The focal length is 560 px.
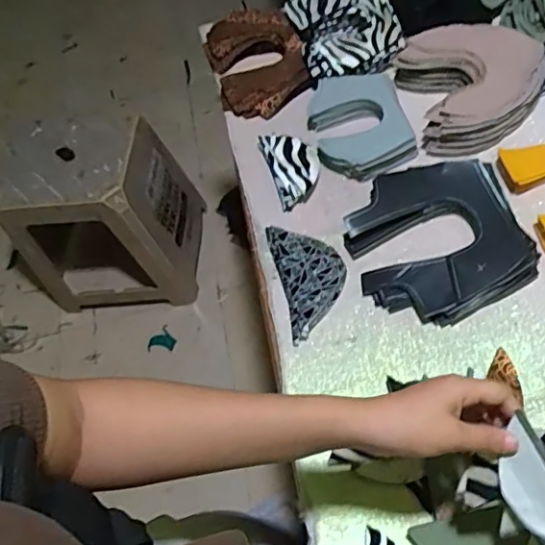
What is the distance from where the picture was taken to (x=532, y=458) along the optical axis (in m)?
0.39

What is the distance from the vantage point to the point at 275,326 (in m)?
0.61

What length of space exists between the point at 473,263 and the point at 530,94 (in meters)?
0.25

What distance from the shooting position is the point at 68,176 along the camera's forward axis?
1.25 metres

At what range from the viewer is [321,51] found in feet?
2.47

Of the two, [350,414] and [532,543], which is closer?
[350,414]

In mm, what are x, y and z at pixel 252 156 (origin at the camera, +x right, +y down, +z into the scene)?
(-21, -151, 742)

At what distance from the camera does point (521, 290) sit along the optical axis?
570 millimetres

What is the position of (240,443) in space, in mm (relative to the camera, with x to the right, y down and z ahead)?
(-18, 114, 395)

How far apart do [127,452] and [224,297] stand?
1.10 meters

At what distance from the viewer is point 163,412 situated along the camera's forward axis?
39.5cm

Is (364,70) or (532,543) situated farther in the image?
(364,70)

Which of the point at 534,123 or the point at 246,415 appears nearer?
the point at 246,415

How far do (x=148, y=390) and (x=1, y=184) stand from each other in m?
0.96

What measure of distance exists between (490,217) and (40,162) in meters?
1.02

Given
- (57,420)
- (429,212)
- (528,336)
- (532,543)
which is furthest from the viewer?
(429,212)

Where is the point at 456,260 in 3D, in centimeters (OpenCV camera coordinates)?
(20.0, -1.4, 58.2)

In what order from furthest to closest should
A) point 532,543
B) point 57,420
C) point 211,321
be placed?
1. point 211,321
2. point 532,543
3. point 57,420

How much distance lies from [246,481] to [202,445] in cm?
51.9

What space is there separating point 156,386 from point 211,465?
0.07m

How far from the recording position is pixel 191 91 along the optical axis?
70.87 inches

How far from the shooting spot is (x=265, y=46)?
817 mm

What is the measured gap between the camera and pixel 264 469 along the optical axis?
87.9 cm
